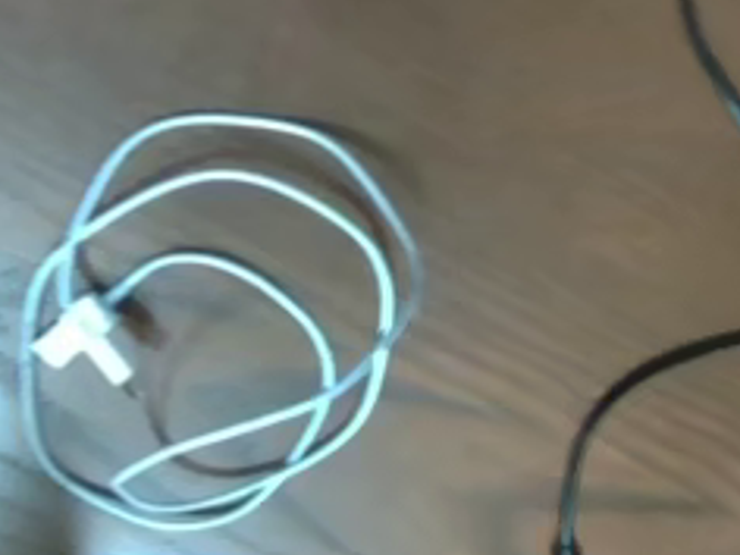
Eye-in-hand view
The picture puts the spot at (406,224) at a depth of 36.0 centimetres.
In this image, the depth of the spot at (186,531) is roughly 36.9 centimetres.
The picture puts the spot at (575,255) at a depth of 37.5 centimetres.
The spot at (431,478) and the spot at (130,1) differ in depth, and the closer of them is the spot at (130,1).
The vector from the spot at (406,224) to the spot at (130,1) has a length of 11.5 centimetres.
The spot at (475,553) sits 39.1 centimetres from the camera.
